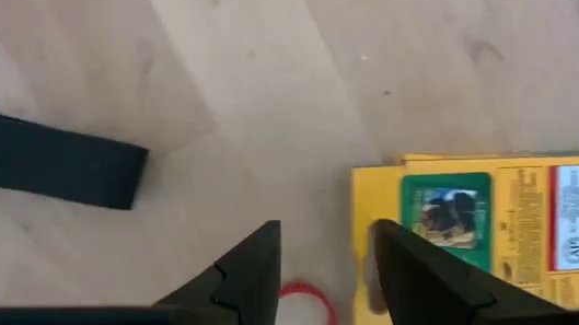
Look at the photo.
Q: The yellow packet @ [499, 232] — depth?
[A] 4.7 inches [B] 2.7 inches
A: A
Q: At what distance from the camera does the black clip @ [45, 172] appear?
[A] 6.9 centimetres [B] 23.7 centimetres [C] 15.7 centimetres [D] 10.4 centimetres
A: D
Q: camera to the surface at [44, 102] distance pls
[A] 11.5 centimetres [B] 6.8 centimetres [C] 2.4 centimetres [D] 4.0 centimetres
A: A
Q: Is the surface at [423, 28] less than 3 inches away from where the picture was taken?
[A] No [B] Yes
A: A
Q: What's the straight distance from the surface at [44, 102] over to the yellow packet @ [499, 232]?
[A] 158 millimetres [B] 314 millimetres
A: A
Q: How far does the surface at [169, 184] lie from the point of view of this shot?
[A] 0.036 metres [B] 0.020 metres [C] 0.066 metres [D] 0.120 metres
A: D
